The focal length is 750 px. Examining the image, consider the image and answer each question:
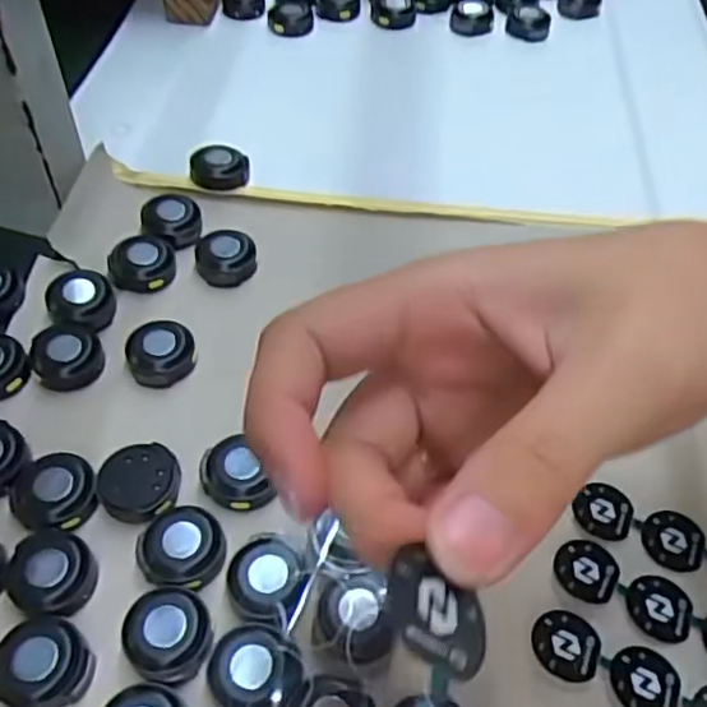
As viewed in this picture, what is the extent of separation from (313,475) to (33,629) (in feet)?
0.532

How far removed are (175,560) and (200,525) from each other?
0.61 inches

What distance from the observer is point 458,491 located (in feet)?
0.464

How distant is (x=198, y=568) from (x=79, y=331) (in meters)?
0.123

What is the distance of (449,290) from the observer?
0.171 meters

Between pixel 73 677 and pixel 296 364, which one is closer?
pixel 296 364

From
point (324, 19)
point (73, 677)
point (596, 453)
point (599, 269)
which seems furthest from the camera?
point (324, 19)

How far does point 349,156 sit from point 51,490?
367 millimetres

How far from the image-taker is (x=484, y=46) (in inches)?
20.03

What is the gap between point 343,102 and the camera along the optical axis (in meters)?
0.536

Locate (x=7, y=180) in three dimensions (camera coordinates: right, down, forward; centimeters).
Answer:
(-15.8, -7.9, 34.4)

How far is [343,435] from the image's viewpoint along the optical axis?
6.86 inches

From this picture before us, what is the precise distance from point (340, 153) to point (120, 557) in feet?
1.220

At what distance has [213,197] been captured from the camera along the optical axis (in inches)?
15.48

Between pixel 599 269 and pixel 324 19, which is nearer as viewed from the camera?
pixel 599 269

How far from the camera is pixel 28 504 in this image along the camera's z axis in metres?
0.278

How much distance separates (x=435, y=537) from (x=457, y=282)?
61mm

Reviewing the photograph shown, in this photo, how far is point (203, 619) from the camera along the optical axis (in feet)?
0.841

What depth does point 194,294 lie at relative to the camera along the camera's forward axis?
1.176 feet

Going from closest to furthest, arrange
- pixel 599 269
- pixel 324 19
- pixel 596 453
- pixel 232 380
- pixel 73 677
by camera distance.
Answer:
pixel 596 453, pixel 599 269, pixel 73 677, pixel 232 380, pixel 324 19

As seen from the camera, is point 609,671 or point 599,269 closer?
point 599,269

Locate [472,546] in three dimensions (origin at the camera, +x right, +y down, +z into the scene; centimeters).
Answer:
(2.2, 3.5, 13.7)

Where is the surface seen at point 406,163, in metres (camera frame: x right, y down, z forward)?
(0.040, -0.143, 0.568)
